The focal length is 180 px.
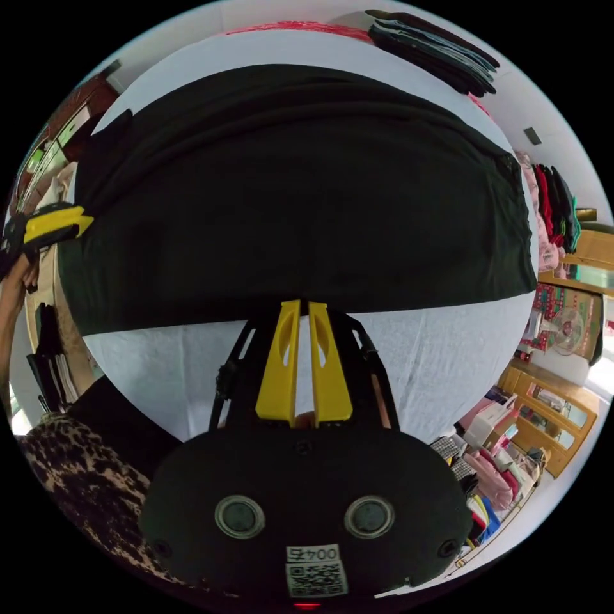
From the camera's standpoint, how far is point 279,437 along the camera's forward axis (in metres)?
0.05

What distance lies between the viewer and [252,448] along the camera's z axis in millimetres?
44

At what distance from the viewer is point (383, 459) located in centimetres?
3.9

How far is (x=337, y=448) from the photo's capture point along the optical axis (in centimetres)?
4.4

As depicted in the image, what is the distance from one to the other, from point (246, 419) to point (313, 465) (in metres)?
0.03

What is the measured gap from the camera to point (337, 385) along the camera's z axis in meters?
0.07

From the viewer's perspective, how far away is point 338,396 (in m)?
0.07

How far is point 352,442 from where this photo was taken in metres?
0.04

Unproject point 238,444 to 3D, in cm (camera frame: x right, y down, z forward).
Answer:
(-2.1, 4.2, 4.4)

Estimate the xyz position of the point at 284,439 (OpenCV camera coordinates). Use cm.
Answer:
(-0.6, 3.9, 4.6)

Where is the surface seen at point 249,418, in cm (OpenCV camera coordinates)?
(-2.1, 4.0, 5.8)

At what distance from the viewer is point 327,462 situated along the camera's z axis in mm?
40

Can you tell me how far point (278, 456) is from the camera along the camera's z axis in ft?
0.14
